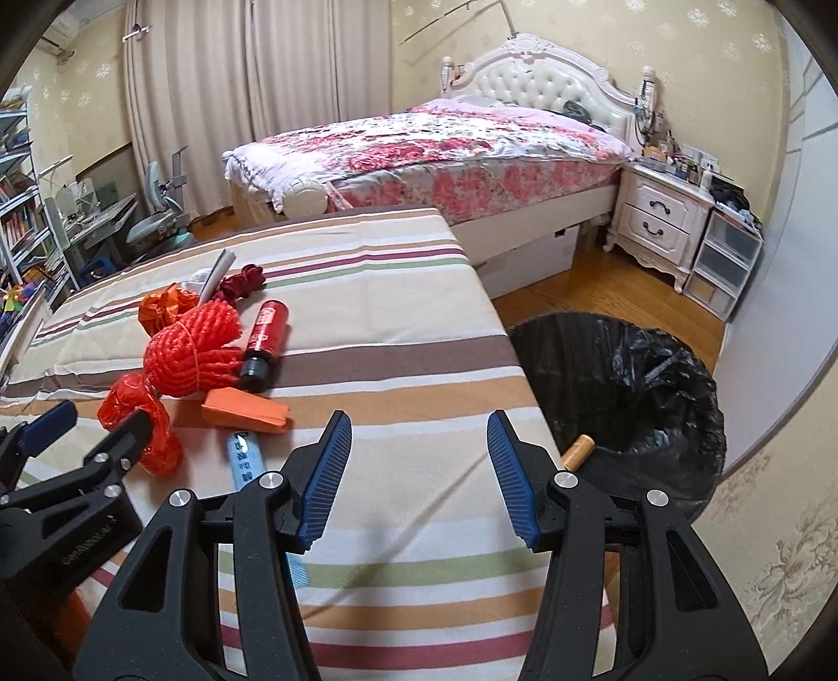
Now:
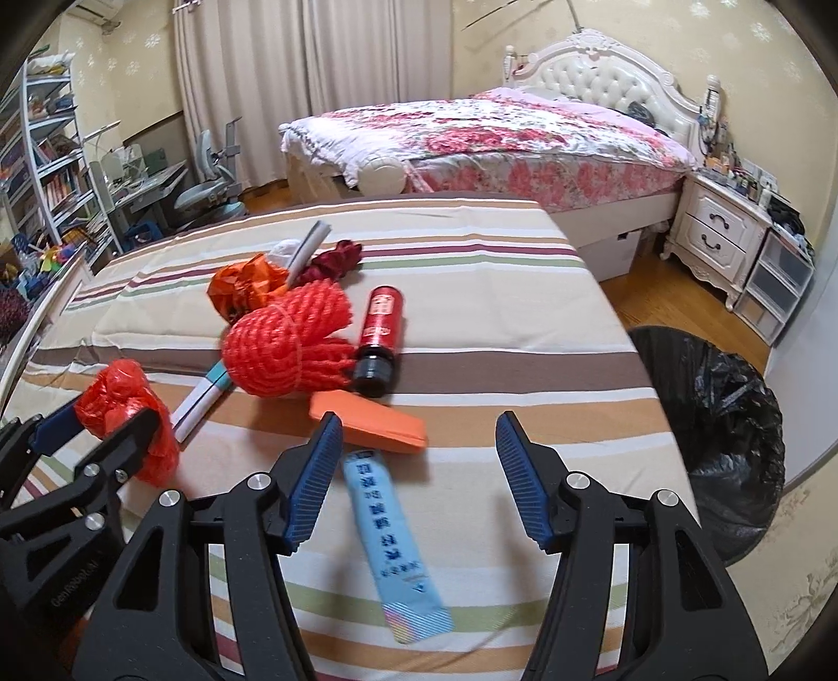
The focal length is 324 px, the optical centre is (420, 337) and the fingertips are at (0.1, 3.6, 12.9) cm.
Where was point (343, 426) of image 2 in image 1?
[221, 411]
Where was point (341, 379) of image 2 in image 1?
[231, 377]
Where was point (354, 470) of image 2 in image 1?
[233, 447]
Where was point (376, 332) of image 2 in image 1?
[259, 339]
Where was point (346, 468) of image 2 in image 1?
[228, 446]
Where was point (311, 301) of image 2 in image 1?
[204, 317]
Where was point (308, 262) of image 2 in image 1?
[217, 286]
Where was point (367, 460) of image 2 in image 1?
[242, 438]
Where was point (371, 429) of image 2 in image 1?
[244, 413]
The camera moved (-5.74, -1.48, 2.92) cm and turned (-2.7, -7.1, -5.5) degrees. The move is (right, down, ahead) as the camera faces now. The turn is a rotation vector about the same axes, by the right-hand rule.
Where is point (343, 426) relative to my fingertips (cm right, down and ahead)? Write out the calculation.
In image 1: (221, 411)
Lens distortion: too large to triangulate
Depth ≈ 13.4 cm
Right of the camera ≈ -3.3 cm
Down from the camera ≈ 3.8 cm
From the fingertips = (right, down, depth) − fingertips = (-3.3, 3.8, 13.4) − (0.1, 3.6, 12.9) = (-3.4, 0.2, 0.5) cm
If I closed now, would that point be between the fingertips? maybe
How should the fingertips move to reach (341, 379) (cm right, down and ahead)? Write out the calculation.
In image 1: (231, 377)
Lens distortion: too large to triangulate
Depth ≈ 16.2 cm
Right of the camera = (x − centre x) × depth / focal length = (341 − 420) × 16.2 / 324 = -3.9 cm
Down from the camera = (y − centre y) × depth / focal length = (379 − 337) × 16.2 / 324 = 2.1 cm
From the fingertips = (right, down, depth) − fingertips = (-3.9, 2.1, 16.2) − (0.1, 3.6, 12.9) = (-4.0, -1.5, 3.3) cm
If I closed now, would that point be between the fingertips? no
